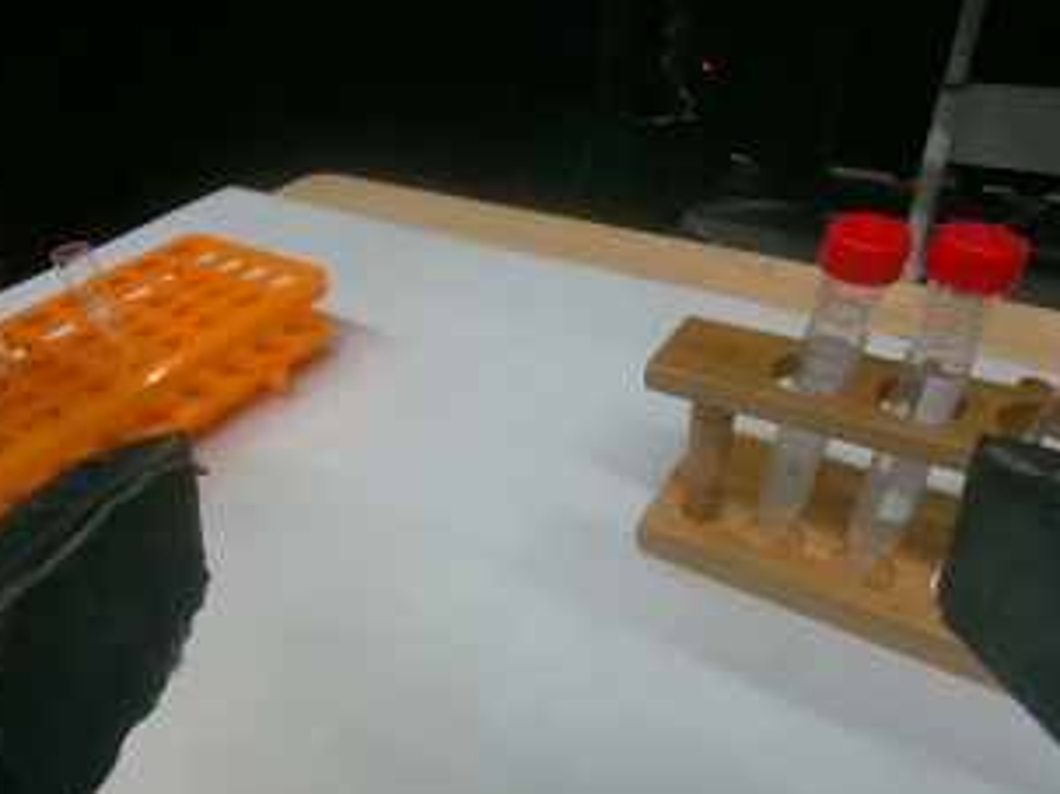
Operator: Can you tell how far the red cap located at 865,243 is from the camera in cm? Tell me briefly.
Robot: About 18.9 centimeters from the camera.
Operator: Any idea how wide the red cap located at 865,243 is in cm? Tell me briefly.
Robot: Looks like 2.0 centimeters.
